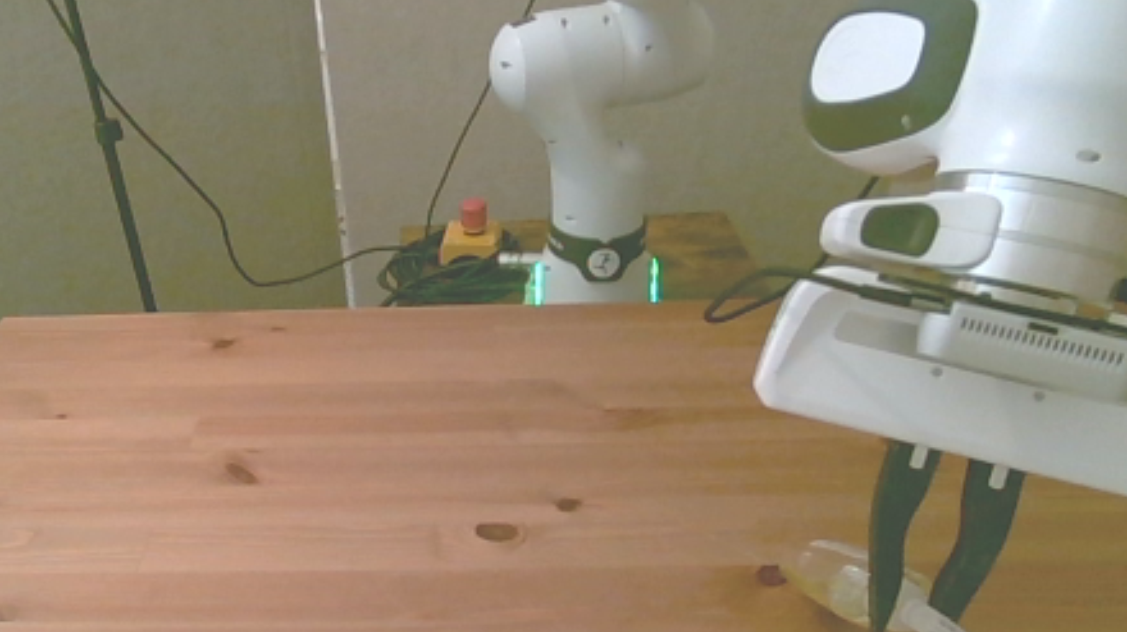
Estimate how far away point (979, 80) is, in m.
0.45
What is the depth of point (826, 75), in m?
0.51
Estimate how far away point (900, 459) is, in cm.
47.7
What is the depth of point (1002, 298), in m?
0.44
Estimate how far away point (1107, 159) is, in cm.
42.0
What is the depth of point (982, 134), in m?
0.45
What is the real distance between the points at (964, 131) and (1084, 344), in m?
0.11
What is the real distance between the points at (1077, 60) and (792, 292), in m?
0.15
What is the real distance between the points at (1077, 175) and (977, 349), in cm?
8.5
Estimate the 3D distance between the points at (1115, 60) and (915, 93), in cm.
7.8
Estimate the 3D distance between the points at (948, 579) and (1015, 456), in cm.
6.6
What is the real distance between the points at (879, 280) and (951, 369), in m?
0.05
